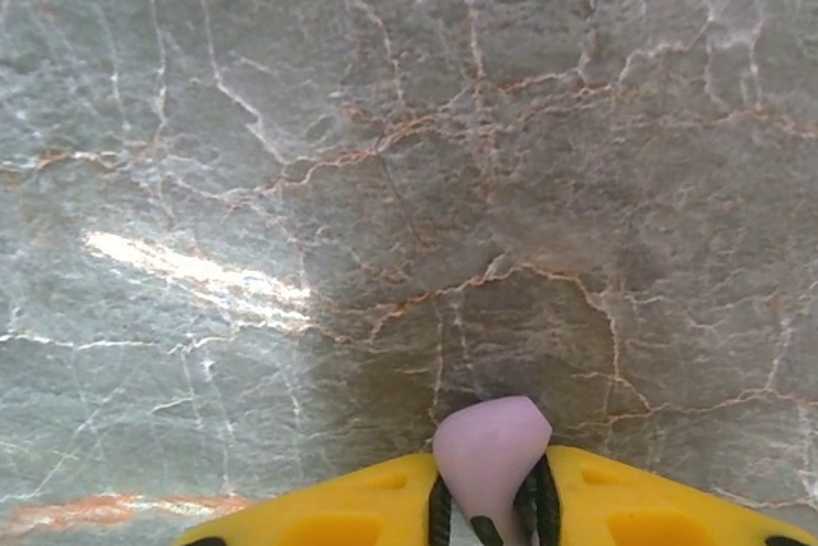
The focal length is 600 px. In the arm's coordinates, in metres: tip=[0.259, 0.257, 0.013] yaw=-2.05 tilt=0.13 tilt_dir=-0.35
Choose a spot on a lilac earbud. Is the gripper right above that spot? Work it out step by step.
Lilac earbud: pixel (490, 449)
Spot straight below the gripper: (495, 471)
Offset right in the image ~ -0.001 m
Offset up in the image ~ 0.009 m
Image right, in the arm's axes = (cos(yaw), sin(yaw)) = (cos(-2.05), sin(-2.05)) = (-0.461, -0.887)
Image up, in the arm's axes = (-sin(yaw), cos(yaw)) = (0.887, -0.461)
Move = offset right * image right + offset up * image up = -0.001 * (-0.461, -0.887) + 0.009 * (0.887, -0.461) = (0.008, -0.003) m
Target = tip + move = (0.259, 0.257) + (0.008, -0.003) = (0.267, 0.254) m
Length of the move = sqrt(0.008**2 + (-0.003)**2) = 0.009 m
Lined up (within 0.02 m)? 0.009 < 0.02, so yes
